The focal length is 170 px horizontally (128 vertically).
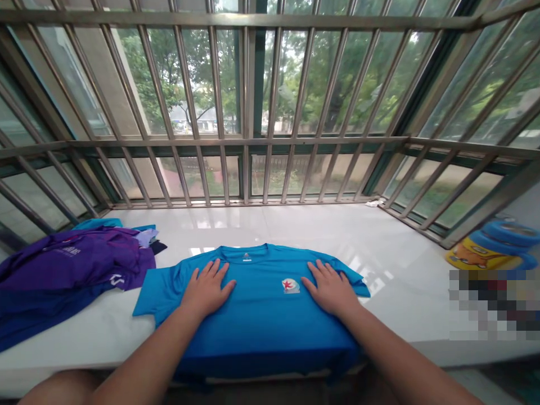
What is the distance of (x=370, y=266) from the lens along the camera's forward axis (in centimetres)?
118.0

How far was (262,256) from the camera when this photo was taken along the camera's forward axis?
61.9 centimetres

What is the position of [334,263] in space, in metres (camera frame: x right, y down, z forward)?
(0.200, 0.258, 0.608)

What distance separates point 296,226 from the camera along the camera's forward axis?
3.790 ft

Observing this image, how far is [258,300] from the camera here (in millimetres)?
473

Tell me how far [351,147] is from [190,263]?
924mm

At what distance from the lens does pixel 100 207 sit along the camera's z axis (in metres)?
0.795

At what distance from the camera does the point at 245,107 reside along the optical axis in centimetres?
60.8

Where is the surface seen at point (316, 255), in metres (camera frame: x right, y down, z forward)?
(0.154, 0.241, 0.645)

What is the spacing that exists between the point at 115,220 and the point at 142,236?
190 millimetres

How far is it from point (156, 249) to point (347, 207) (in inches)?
38.21

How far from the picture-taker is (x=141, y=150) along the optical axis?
0.688 metres

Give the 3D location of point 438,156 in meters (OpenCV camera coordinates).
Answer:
(0.657, -0.244, 0.786)

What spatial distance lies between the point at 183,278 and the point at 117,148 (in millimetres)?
719

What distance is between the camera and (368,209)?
1036mm

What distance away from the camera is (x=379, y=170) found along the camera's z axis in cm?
101.2
